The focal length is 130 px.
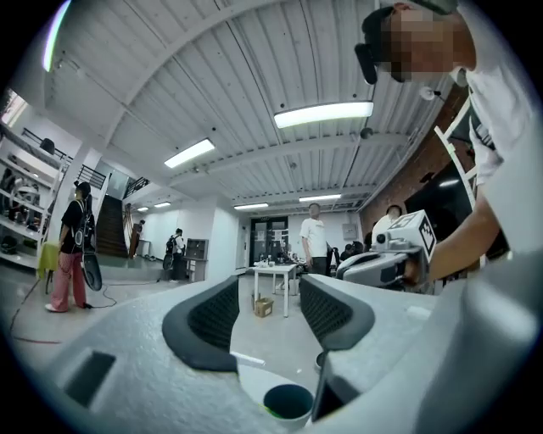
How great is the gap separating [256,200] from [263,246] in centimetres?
175.2

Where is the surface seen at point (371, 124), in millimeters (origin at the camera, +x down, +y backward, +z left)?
(-1553, -1590, -1691)

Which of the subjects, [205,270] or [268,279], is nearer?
[205,270]

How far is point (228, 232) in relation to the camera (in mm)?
4360

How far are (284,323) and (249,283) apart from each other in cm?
230.4

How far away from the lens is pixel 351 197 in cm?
416.4

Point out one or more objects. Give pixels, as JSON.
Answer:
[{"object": "cup", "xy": [288, 403]}]

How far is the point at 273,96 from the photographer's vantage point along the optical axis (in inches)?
53.69

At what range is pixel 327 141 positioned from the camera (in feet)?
6.439

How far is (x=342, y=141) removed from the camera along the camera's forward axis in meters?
1.883

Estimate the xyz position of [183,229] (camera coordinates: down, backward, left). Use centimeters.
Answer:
(51.8, -402.5, 314.5)

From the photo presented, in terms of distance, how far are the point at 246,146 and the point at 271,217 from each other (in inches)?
123.85

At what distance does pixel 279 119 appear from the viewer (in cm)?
136.1

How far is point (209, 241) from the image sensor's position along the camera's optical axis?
359.4 centimetres

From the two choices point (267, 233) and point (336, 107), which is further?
point (267, 233)

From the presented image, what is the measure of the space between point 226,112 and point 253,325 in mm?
3129

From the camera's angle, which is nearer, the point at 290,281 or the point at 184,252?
the point at 290,281

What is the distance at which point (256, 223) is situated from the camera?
5.113 metres
